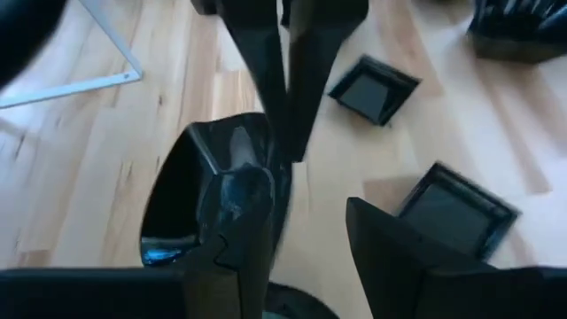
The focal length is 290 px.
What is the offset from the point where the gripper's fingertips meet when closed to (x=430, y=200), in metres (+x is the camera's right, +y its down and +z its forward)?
(0.097, 0.009, 0.103)

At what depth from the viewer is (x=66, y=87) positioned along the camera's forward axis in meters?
0.337

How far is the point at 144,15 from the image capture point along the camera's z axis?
384 mm

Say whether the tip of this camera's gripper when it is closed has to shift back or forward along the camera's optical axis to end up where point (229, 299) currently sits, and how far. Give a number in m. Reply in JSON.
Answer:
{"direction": "back", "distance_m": 0.057}

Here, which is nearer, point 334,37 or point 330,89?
point 334,37

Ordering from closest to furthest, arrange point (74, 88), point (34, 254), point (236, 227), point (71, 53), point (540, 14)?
point (236, 227), point (34, 254), point (540, 14), point (74, 88), point (71, 53)

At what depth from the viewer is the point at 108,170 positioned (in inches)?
10.70

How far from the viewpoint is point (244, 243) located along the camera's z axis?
0.227 feet

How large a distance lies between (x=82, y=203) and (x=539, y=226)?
368 millimetres

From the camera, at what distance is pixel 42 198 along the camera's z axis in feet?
0.874

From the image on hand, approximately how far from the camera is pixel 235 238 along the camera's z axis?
0.235 feet

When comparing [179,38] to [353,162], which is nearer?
[353,162]

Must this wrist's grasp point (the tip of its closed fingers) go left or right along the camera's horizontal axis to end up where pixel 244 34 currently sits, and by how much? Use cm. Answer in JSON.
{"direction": "left", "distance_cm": 2.4}

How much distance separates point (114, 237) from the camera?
239 millimetres

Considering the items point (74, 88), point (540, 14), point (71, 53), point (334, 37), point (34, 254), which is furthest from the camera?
point (71, 53)

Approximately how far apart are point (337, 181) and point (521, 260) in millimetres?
135

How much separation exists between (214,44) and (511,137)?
1.019 feet

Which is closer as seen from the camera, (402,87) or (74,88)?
(402,87)

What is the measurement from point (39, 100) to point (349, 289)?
0.392 m

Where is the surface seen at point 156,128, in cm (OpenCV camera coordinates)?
(-13.0, -3.5, 28.8)

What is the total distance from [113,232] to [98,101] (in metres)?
0.161

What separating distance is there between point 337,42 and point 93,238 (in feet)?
0.826

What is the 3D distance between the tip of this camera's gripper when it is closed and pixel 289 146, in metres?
0.029

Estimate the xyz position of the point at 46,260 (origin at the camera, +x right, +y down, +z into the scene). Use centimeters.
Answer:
(-19.9, 8.1, 23.7)

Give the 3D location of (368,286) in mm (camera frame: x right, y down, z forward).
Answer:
(25, 37, 85)

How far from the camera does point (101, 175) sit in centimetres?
27.0

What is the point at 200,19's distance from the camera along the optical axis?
1.192 feet
